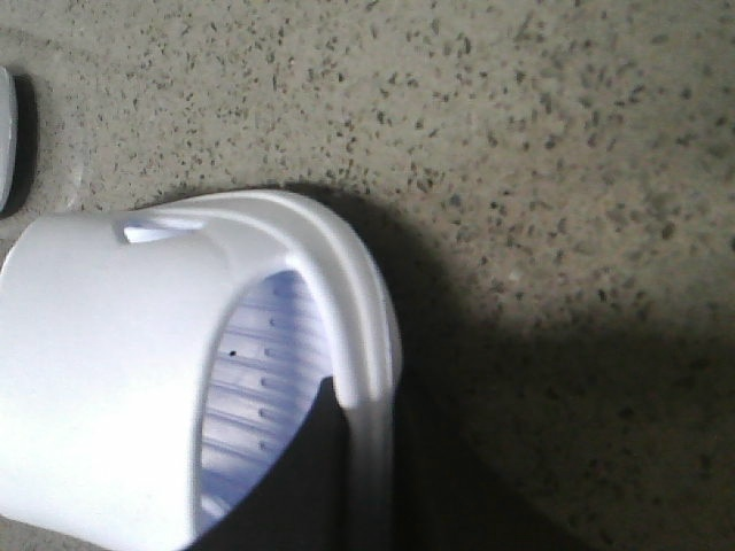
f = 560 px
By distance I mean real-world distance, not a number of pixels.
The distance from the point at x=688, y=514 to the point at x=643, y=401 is 20 mm.
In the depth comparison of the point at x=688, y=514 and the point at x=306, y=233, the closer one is the point at x=688, y=514.
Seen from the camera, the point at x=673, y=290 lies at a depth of 101 mm.
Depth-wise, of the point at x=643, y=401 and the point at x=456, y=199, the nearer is the point at x=643, y=401.
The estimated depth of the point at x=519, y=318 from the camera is 119 mm.
